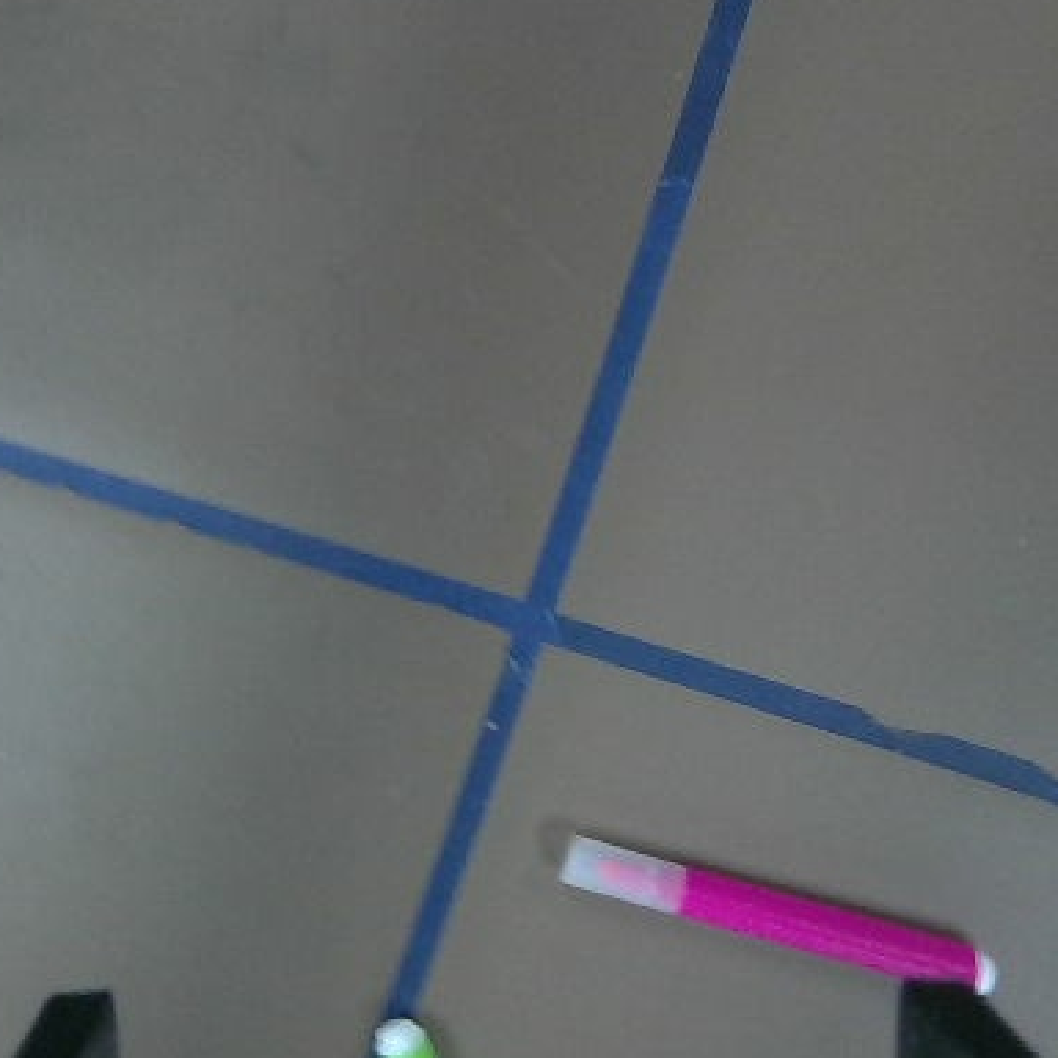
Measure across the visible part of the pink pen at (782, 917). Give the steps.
True size ≈ 13.5 cm
Edge pixels: (567, 858), (994, 976)
Size in the image = sqrt((994 - 567)^2 + (976 - 858)^2) = 443 px
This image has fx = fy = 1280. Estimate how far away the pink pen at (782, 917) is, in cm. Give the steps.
Distance from the camera = focal length * true size / size in the image = 1280 * 13.5 / 443 = 39.0 cm
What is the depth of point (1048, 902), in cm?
39.3
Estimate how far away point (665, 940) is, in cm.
40.6
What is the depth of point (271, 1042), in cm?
42.2
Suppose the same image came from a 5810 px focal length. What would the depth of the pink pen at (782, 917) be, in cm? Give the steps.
Distance from the camera = focal length * true size / size in the image = 5810 * 13.5 / 443 = 177.1 cm
